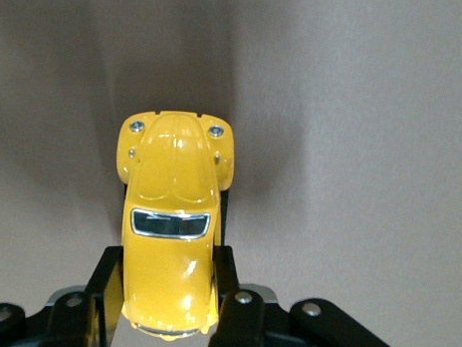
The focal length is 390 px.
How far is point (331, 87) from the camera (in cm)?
15.4
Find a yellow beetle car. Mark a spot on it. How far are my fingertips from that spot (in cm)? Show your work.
Where the fingertips would meet: at (169, 264), depth: about 16.4 cm
Yellow beetle car: at (175, 155), depth: about 14.1 cm
Ahead = object depth - fingertip depth = 14.1 - 16.4 = -2.3 cm
Right of the fingertips: about 0.4 cm
Down from the fingertips: about -4.8 cm
Straight-line distance = sqrt(ahead^2 + right^2 + down^2) = sqrt((-2.3)^2 + 0.4^2 + (-4.8)^2) = 5.3 cm
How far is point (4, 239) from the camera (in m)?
0.178
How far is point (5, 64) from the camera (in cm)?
15.9
